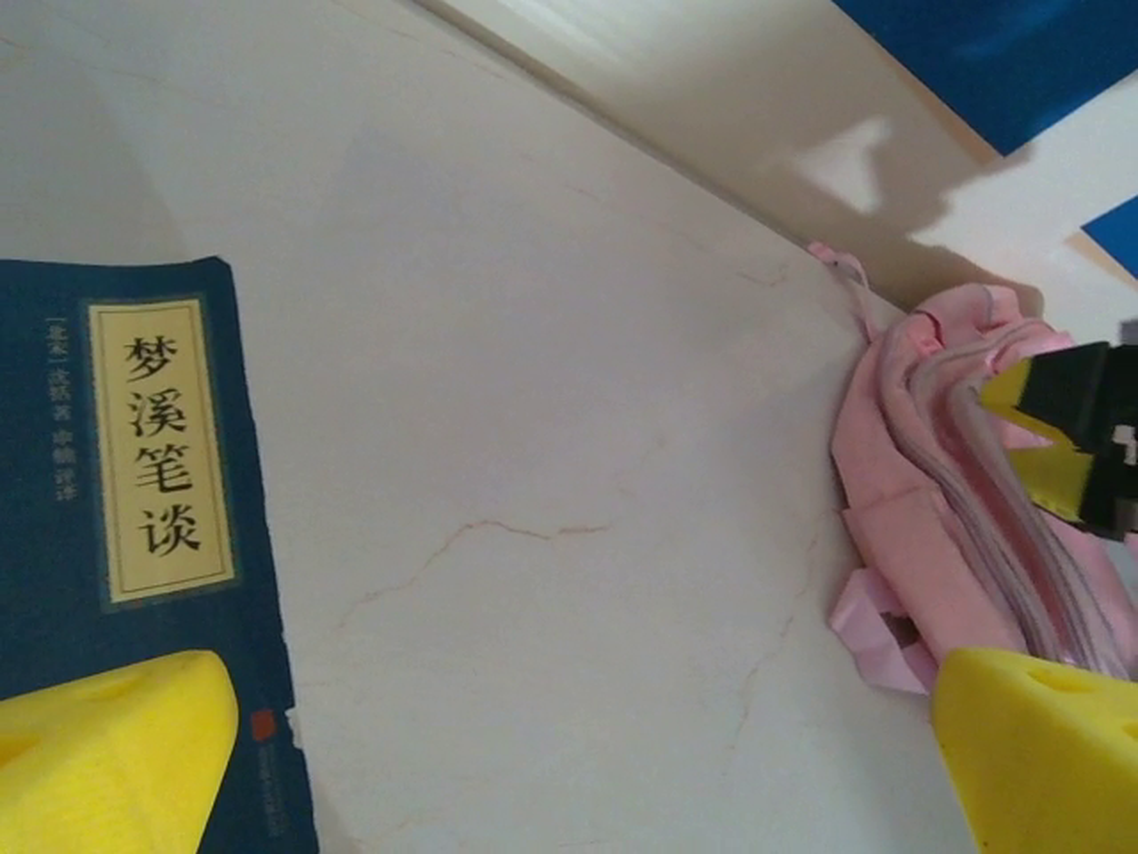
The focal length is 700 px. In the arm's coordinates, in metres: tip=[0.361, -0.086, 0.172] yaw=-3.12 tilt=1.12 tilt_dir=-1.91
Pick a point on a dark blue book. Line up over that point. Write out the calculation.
Dark blue book: pixel (143, 534)
Where the gripper would land: (279, 775)
Offset right in the picture ≈ -0.051 m
Offset up in the picture ≈ 0.060 m
Picture right, in the arm's axes = (cos(yaw), sin(yaw)) = (cos(-3.12), sin(-3.12)) = (-1.000, -0.022)
Picture up, in the arm's axes = (-sin(yaw), cos(yaw)) = (0.022, -1.000)
Move = offset right × picture right + offset up × picture up = -0.051 × (-1.000, -0.022) + 0.060 × (0.022, -1.000) = (0.052, -0.059) m
Target = tip + move = (0.361, -0.086) + (0.052, -0.059) = (0.413, -0.145) m
Distance to move = √(0.052² + (-0.059)²) = 0.079 m
Lined up before moving (within 0.02 m)? 0.079 ≥ 0.02, so no
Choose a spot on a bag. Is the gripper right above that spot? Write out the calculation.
Bag: pixel (943, 534)
Where the gripper would land: (279, 775)
Offset right in the picture ≈ 0.314 m
Offset up in the picture ≈ 0.129 m
Picture right, in the arm's axes = (cos(yaw), sin(yaw)) = (cos(-3.12), sin(-3.12)) = (-1.000, -0.022)
Picture up, in the arm's axes = (-sin(yaw), cos(yaw)) = (0.022, -1.000)
Move = offset right × picture right + offset up × picture up = 0.314 × (-1.000, -0.022) + 0.129 × (0.022, -1.000) = (-0.311, -0.136) m
Target = tip + move = (0.361, -0.086) + (-0.311, -0.136) = (0.050, -0.222) m
Distance to move = √((-0.311)² + (-0.136)²) = 0.339 m
Lined up (within 0.02 m)? 0.339 ≥ 0.02, so no
